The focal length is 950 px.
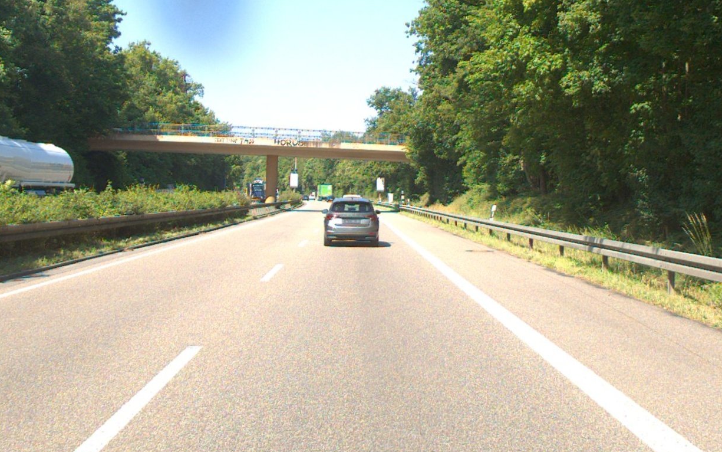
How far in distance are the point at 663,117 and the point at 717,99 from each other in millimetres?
4382

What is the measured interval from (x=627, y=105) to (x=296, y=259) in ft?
40.6

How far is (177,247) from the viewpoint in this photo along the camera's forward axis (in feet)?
91.1

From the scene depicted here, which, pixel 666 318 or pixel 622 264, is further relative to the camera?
pixel 622 264

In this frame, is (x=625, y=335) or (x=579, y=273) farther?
(x=579, y=273)

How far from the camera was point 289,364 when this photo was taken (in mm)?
8897

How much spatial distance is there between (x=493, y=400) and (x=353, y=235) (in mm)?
20557

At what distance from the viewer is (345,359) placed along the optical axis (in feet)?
30.0

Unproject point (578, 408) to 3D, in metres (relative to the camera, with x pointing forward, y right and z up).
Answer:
(7.16, 1.63, -1.30)

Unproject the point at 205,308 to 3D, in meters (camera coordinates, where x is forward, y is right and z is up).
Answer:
(13.12, -2.12, -1.08)

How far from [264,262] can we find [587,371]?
14060 millimetres

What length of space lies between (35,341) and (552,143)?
35111mm

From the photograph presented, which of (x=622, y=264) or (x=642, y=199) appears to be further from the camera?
(x=642, y=199)

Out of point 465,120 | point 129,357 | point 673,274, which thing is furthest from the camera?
point 465,120

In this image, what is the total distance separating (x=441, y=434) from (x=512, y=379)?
1.99m

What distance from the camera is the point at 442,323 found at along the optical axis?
1173 cm

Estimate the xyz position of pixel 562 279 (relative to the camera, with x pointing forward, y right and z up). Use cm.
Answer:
(1819, 385, -99)

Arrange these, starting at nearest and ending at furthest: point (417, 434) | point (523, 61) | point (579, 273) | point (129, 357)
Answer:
point (417, 434), point (129, 357), point (579, 273), point (523, 61)

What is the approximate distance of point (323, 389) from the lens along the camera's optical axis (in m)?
7.75

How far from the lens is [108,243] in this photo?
83.9 feet

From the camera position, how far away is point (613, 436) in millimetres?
6256

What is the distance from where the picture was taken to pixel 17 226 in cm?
1904

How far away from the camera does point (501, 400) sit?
7316 mm
